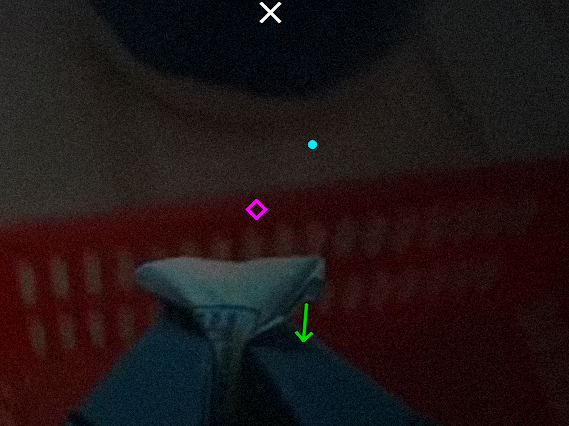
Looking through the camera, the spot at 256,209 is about 19 centimeters away.
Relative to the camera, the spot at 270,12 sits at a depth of 21 centimeters.
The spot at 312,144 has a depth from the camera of 26 centimeters.
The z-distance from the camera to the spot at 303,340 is 10 centimeters.
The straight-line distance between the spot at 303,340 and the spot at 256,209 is 9 centimeters.
